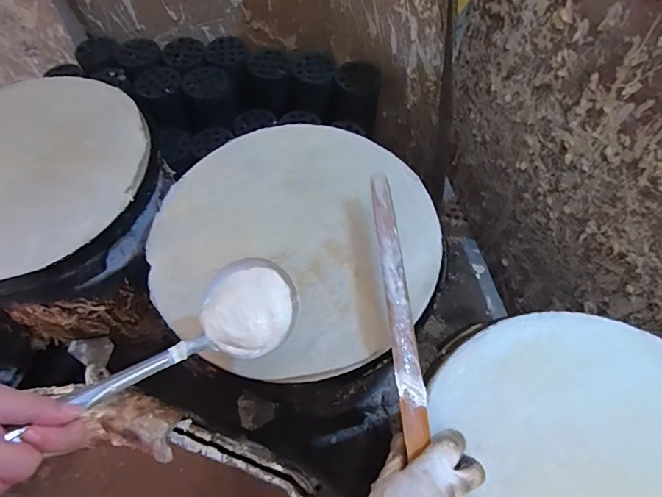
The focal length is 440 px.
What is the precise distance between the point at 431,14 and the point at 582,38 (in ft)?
0.96

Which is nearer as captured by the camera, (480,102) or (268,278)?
(268,278)

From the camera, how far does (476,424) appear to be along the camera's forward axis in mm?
460

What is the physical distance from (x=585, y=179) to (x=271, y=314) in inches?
29.56

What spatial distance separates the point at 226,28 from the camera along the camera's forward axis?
1401 mm

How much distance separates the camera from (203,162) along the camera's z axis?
0.66 m

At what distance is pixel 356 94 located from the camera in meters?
0.96

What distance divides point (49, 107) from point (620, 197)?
1.00 metres

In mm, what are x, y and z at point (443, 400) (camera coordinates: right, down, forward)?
(122, 165, 474)

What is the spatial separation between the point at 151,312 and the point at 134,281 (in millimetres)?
114

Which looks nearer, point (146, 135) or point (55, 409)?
point (55, 409)

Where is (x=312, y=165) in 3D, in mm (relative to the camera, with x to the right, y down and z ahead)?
(-28, -124, 647)

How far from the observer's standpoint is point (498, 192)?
1.24 meters

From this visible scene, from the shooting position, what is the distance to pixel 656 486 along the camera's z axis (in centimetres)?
42.6

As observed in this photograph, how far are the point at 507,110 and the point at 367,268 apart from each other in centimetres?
77.9

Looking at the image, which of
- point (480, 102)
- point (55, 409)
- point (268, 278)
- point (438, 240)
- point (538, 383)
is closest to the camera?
point (55, 409)

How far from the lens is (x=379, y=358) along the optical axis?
1.707ft

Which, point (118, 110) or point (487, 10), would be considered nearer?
point (118, 110)

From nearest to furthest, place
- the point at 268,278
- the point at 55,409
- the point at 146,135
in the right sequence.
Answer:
the point at 55,409 → the point at 268,278 → the point at 146,135

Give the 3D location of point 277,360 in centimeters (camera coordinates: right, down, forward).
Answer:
(-6.2, 13.1, 50.8)

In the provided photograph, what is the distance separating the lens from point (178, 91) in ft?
3.15

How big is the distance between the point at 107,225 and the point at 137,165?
103 millimetres

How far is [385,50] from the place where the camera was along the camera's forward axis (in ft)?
3.49
